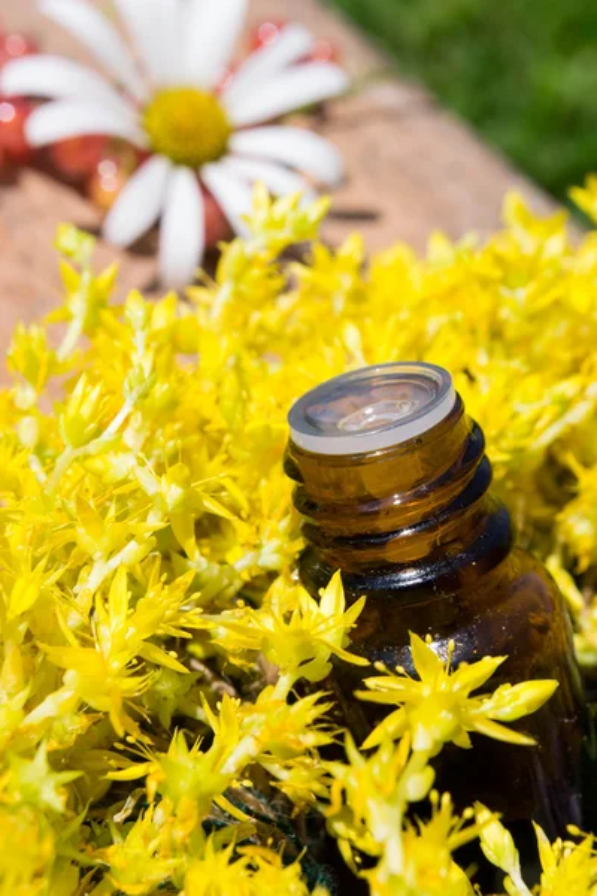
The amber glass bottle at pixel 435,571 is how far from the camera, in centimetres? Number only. 13.1
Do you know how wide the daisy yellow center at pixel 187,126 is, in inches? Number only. 0.5
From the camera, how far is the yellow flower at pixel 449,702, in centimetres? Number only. 11.5
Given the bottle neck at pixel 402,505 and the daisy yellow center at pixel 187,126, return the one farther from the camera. daisy yellow center
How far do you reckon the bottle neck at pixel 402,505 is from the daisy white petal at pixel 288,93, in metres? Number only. 0.128
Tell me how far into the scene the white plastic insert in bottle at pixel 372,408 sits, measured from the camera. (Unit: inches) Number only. 5.4
